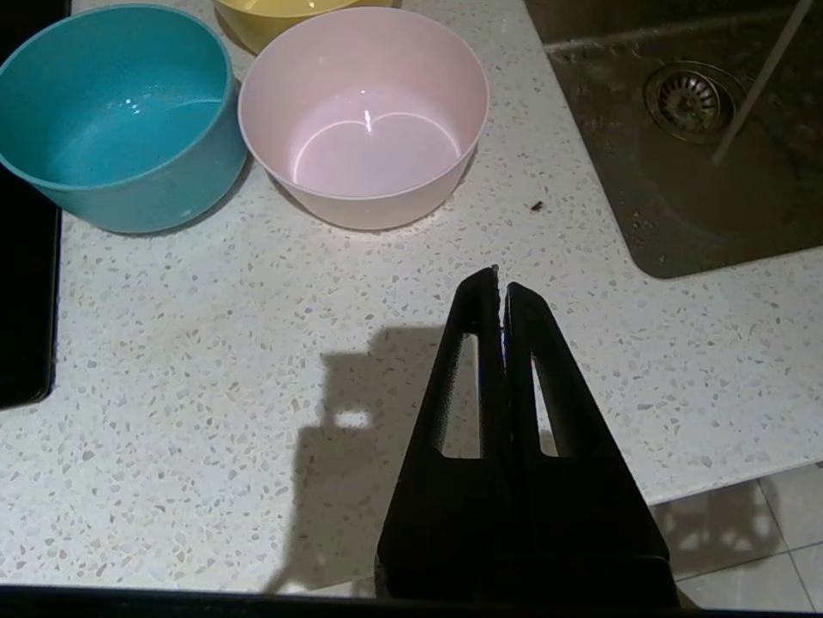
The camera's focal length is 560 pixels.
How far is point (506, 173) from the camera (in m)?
0.30
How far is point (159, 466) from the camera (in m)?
0.24
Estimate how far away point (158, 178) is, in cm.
24.0
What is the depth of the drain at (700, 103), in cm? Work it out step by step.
Real size: about 9.5 cm
Opposite edges: (650, 77), (730, 120)
Size in the image = sqrt((730 - 650)^2 + (120 - 77)^2) = 91 px
Distance from the camera = focal length * real size / size in the image = 560 * 9.5 / 91 = 58.5 cm
